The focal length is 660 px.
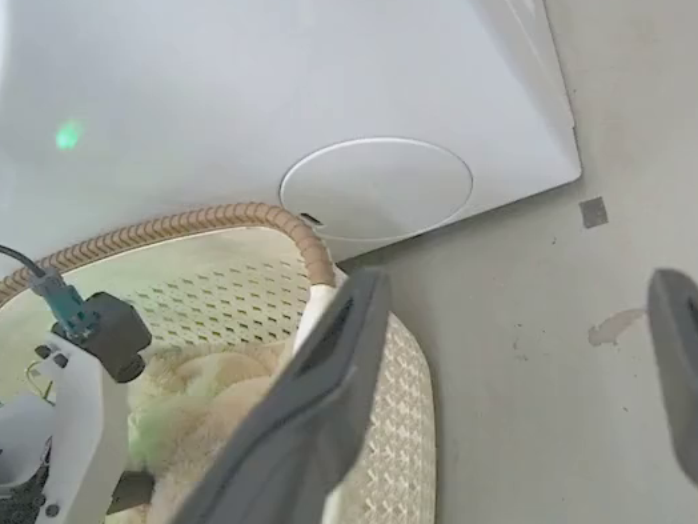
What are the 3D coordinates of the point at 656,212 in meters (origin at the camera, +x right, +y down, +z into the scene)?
(0.192, -0.032, 0.387)

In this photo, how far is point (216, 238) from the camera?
38.7 cm

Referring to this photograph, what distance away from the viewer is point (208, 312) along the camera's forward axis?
475mm

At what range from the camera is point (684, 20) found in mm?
424

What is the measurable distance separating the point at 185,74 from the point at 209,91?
1.3 centimetres

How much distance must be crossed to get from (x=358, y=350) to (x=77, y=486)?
0.276 metres

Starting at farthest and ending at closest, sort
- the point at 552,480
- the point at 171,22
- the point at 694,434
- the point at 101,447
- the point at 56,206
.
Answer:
the point at 56,206 > the point at 552,480 > the point at 101,447 > the point at 171,22 > the point at 694,434

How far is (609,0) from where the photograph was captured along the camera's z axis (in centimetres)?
46.9

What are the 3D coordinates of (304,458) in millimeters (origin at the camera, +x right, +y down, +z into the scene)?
(-5, 22, 78)

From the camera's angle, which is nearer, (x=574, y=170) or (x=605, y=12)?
(x=574, y=170)

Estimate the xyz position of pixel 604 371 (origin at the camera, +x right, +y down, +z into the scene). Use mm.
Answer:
(150, 66, 371)

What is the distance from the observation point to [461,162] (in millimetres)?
369

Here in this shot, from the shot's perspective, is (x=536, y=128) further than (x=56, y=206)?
No

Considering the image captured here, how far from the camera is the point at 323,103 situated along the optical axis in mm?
323

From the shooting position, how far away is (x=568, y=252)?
0.412m

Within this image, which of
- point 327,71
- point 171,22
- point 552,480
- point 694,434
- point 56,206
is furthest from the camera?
point 56,206

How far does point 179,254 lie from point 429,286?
0.527 feet

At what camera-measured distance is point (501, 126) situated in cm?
34.1

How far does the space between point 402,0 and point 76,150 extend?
18.1cm

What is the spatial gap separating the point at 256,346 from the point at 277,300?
2.64 inches

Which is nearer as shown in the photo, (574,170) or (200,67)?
(200,67)

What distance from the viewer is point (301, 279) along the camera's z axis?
1.365ft

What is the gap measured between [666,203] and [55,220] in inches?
14.23
